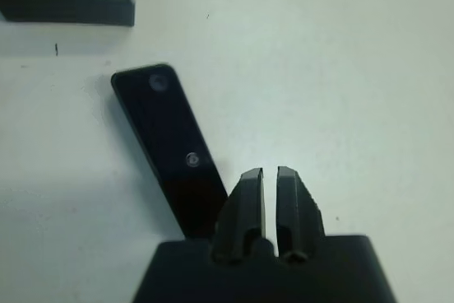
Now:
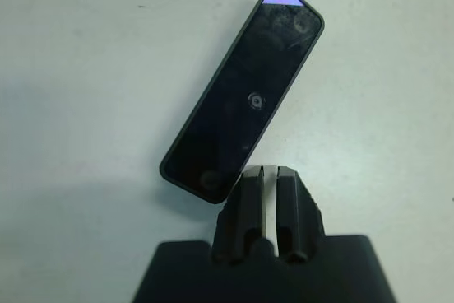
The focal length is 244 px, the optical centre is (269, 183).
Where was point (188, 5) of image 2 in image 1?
[75, 63]
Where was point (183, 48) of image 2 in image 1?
[71, 104]
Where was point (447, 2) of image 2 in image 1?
[326, 58]
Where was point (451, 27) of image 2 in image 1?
[330, 79]
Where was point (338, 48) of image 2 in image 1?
[231, 99]
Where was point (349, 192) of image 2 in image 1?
hidden
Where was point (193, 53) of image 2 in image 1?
[82, 108]
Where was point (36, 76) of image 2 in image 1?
out of view
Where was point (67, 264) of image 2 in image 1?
out of view
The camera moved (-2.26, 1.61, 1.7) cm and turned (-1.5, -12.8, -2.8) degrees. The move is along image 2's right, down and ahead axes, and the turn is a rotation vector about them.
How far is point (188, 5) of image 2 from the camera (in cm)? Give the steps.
In image 1: (75, 63)
Lens distortion: small
Corrected for the turn = (75, 63) rotated by (1.5, 12.8, 2.8) degrees = (155, 64)
Shift in y = 64 - 5 = 59 px
Pixels from centre = 64 - 183 = -119 px
Depth = (focal length × move down - pixels from centre × move ahead) / shift = (244 × 1.61 - (-119) × 1.7) / 59 = (392.84 - (-202.3)) / 59 = 595.14 / 59 = 10.1 cm
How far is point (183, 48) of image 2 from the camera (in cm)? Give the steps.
In image 1: (71, 104)
Lens distortion: small
Corrected for the turn = (71, 104) rotated by (1.5, 12.8, 2.8) degrees = (151, 101)
Shift in y = 101 - 48 = 53 px
Pixels from centre = 101 - 183 = -82 px
Depth = (focal length × move down - pixels from centre × move ahead) / shift = (244 × 1.61 - (-82) × 1.7) / 53 = (392.84 - (-139.4)) / 53 = 532.24 / 53 = 10.0 cm
